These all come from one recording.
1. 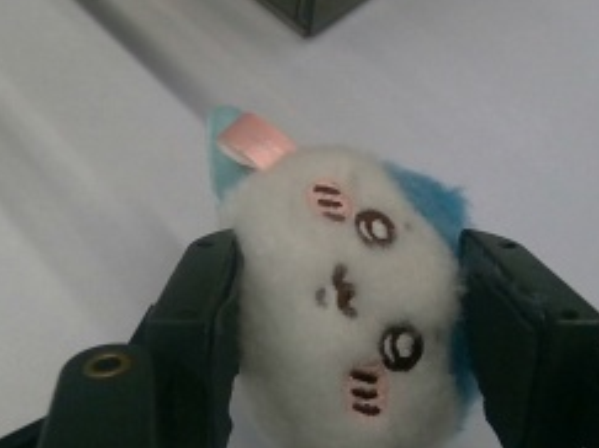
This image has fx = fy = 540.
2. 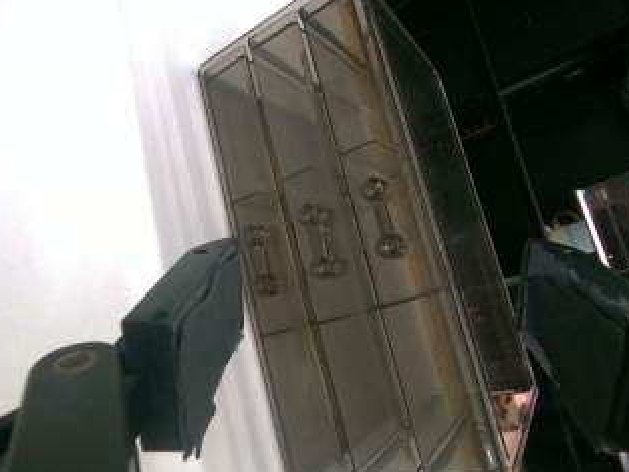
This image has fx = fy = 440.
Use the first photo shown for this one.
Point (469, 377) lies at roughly 9.0 cm from the camera.
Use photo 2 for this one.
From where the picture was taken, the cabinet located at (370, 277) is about 19.3 cm away.
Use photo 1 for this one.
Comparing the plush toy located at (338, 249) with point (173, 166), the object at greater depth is point (173, 166).
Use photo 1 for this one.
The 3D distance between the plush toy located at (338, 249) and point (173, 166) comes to 11.7 cm.
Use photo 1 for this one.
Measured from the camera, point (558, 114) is 20.8 cm away.
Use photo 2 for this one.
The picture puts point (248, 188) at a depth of 22.8 cm.
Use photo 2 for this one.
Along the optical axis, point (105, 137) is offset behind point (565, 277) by 10.8 cm.
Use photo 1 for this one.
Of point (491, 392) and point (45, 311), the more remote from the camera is point (45, 311).
